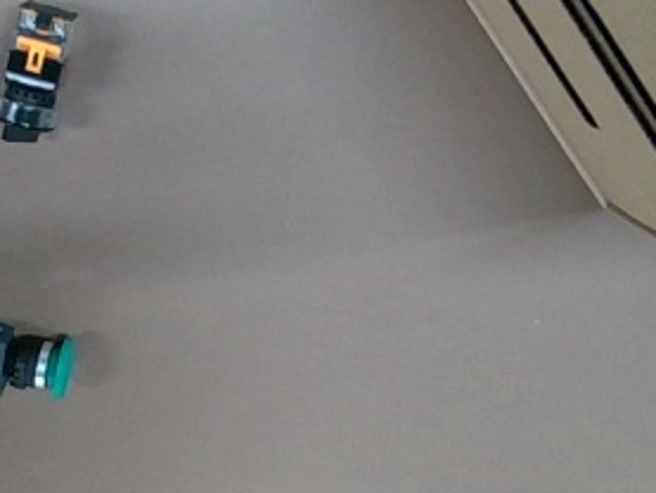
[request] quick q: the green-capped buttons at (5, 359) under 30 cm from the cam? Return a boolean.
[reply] false
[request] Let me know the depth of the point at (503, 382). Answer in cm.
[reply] about 60.8 cm
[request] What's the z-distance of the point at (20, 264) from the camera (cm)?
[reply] about 53.6 cm
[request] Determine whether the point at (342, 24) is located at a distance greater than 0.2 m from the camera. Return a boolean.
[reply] true
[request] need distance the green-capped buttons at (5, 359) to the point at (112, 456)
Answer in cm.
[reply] about 10.4 cm
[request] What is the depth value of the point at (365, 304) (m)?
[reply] about 0.577 m
